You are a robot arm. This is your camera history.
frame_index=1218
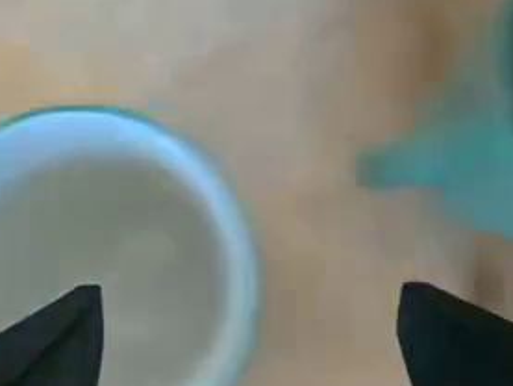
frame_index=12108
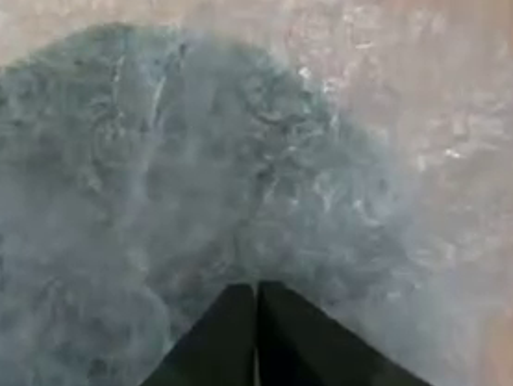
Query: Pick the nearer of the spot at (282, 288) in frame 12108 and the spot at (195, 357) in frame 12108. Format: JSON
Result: {"result": "spot at (195, 357) in frame 12108"}
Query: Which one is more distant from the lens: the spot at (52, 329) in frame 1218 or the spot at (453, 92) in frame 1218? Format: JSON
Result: {"result": "spot at (453, 92) in frame 1218"}
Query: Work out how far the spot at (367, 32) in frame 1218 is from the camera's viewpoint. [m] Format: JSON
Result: {"result_m": 0.251}
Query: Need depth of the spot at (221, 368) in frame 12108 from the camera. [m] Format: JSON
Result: {"result_m": 0.070}
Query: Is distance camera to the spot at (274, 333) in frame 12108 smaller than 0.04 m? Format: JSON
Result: {"result": false}
